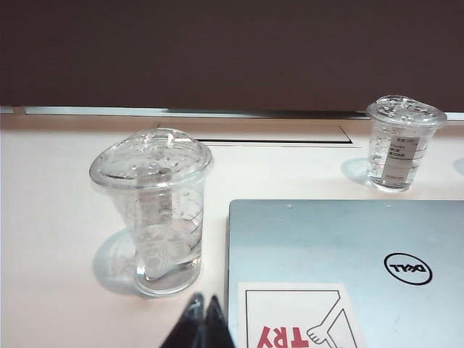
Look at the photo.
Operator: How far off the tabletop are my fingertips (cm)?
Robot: 15.9cm
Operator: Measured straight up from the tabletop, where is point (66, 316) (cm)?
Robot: 0.0cm
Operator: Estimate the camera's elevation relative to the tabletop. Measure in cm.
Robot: 23.8cm
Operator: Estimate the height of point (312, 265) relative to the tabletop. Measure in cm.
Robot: 2.0cm
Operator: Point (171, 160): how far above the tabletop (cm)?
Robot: 12.3cm
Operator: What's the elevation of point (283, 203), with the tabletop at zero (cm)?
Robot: 2.1cm
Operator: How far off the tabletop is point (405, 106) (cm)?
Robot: 11.2cm
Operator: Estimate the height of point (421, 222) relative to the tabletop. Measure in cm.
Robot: 2.1cm
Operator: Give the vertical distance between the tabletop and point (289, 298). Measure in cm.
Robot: 2.1cm
